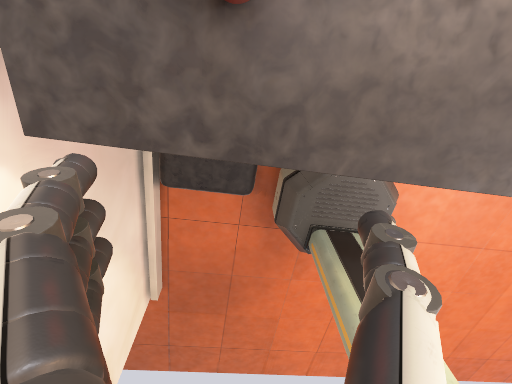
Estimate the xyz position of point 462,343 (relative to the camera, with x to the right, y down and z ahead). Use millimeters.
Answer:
(1664, 1220, 2036)

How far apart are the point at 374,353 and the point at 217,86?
359 millimetres

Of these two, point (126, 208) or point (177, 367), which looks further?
point (177, 367)

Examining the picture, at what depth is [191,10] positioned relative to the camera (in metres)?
0.315

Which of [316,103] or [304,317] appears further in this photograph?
[304,317]

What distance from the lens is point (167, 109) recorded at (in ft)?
1.209

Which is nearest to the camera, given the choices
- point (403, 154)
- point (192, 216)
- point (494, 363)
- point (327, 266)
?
point (403, 154)

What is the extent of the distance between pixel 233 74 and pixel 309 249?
3.095 ft

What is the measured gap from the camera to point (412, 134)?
403 mm

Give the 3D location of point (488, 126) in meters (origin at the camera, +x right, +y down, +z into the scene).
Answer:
(0.370, -0.104, 0.403)

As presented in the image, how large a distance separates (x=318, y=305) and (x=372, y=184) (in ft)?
3.551

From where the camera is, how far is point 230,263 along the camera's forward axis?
1.528 m

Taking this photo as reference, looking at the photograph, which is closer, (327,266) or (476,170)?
(476,170)

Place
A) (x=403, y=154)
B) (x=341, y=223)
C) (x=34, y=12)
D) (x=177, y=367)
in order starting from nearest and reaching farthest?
(x=34, y=12) → (x=403, y=154) → (x=341, y=223) → (x=177, y=367)

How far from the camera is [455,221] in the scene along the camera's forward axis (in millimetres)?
1458

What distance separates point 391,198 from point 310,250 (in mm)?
406

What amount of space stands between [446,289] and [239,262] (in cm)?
143.5

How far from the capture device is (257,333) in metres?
1.856

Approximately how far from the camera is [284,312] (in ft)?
5.775

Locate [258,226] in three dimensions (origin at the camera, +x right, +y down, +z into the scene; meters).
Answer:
(0.014, 0.193, 1.411)

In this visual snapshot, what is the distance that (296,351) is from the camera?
1.983m

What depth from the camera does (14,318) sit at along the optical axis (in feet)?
0.137

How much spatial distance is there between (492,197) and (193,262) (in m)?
1.725
